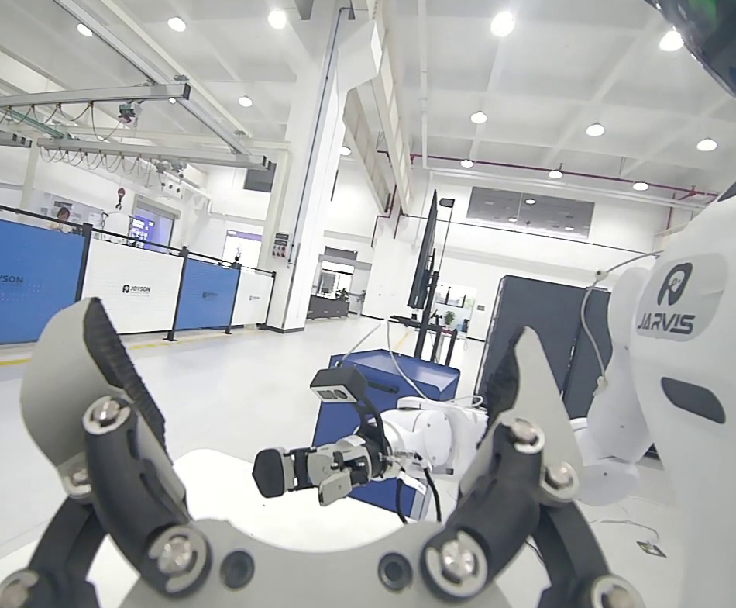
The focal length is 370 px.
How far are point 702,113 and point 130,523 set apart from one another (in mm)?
7685

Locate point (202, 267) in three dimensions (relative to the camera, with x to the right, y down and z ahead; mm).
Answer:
(-2150, -483, 4608)

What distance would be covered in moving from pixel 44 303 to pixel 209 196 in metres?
4.476

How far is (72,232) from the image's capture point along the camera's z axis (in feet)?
9.528

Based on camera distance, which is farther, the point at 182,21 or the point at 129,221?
the point at 129,221

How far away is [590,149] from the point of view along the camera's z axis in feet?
22.243

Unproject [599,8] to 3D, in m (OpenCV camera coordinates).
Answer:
(2.811, -3.563, 4.589)

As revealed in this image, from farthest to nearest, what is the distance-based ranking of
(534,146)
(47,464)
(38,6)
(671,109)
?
(534,146)
(671,109)
(38,6)
(47,464)

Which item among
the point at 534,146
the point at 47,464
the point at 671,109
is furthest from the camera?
the point at 534,146

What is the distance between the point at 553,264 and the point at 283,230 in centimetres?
498.0

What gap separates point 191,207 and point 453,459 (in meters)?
7.007

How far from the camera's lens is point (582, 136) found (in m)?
6.500

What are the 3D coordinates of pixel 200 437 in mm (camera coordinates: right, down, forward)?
(-1026, 820, 2145)

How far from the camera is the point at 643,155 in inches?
256.63

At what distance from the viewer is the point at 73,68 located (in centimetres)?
487.8

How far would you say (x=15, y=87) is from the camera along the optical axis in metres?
4.698

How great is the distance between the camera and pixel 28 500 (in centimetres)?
121.8

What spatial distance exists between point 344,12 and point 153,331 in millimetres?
5034

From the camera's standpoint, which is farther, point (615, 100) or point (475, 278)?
point (475, 278)

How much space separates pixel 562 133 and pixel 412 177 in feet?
9.032

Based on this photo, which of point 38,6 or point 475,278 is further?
point 475,278

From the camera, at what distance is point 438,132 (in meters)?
7.282

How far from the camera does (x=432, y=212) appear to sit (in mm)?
2565
